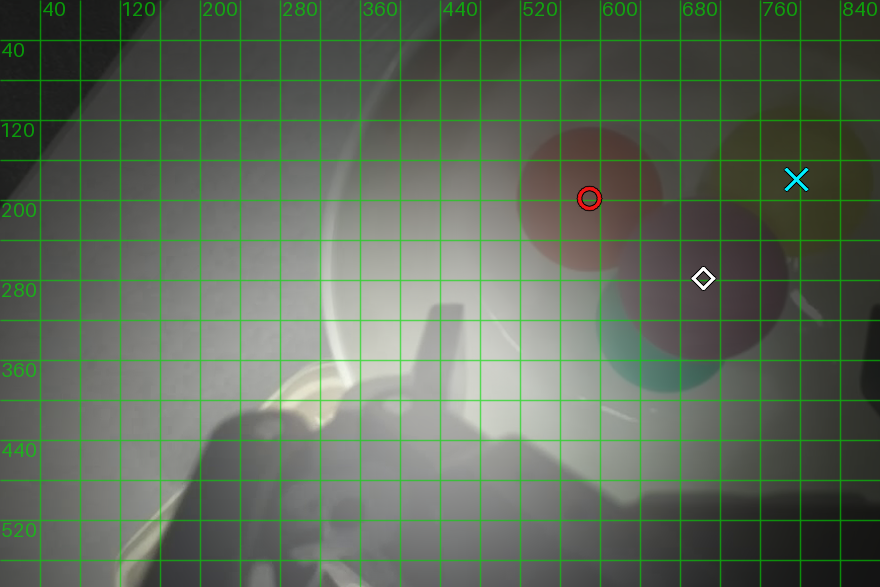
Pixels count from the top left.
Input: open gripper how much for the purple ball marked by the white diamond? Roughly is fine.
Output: 42 mm
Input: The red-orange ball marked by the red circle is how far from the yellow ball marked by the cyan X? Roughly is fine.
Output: 54 mm
